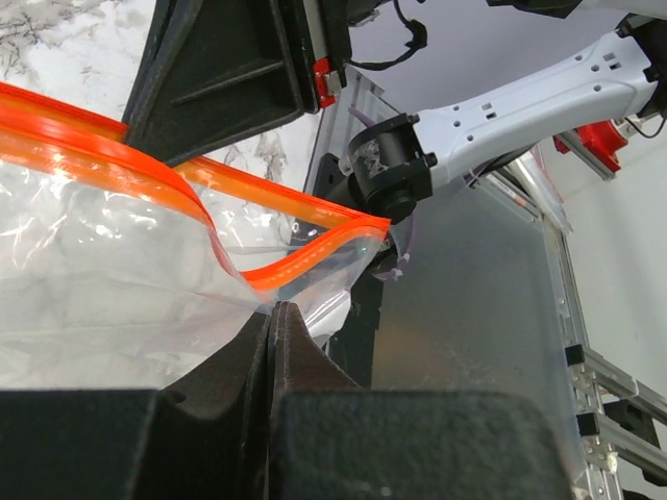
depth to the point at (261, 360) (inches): 3.8
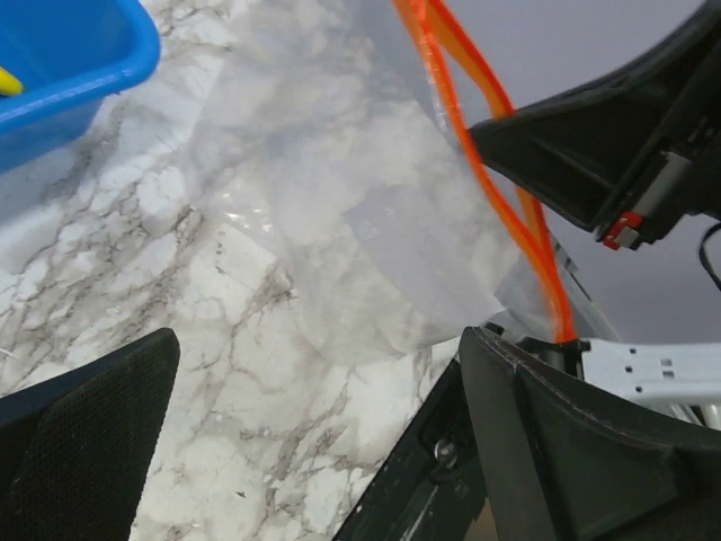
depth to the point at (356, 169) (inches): 23.0
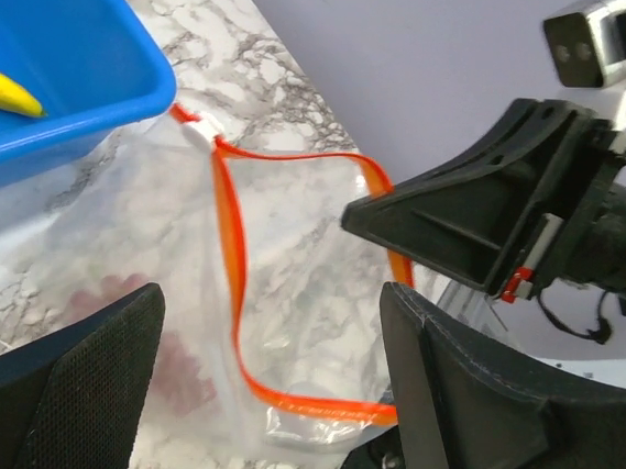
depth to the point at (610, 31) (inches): 9.1
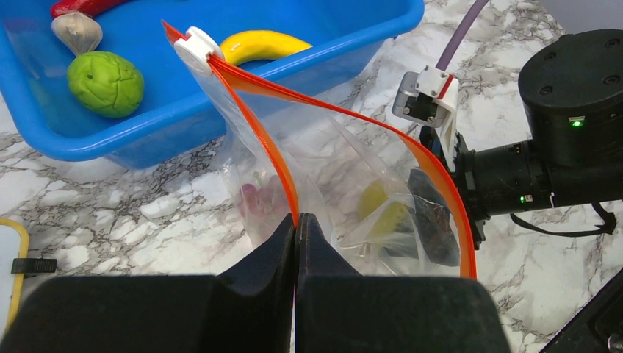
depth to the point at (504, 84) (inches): 19.5
